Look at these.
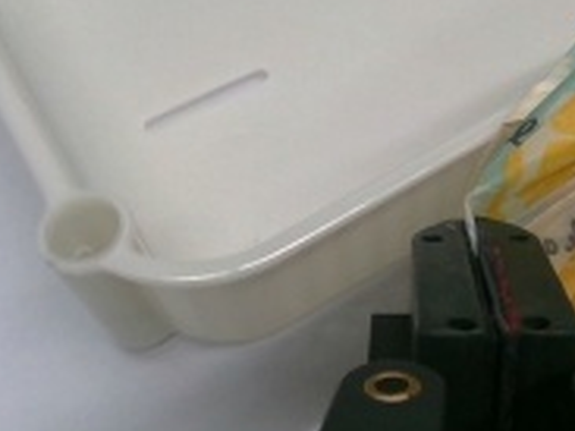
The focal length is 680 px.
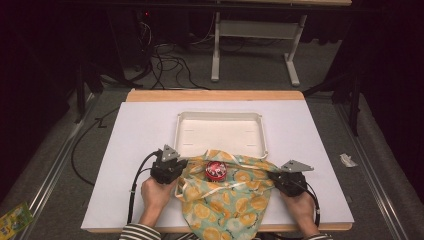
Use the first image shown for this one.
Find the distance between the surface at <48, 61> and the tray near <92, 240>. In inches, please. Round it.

4 inches

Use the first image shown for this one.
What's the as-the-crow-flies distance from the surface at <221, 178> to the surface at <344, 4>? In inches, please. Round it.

3 inches

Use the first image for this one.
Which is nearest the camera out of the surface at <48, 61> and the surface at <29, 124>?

the surface at <29, 124>

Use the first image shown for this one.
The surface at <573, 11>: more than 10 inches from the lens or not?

nope

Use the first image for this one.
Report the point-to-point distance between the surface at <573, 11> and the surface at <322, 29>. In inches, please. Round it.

3 inches

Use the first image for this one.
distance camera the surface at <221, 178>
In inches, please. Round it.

7 inches

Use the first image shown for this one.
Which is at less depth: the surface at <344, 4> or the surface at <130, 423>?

the surface at <130, 423>

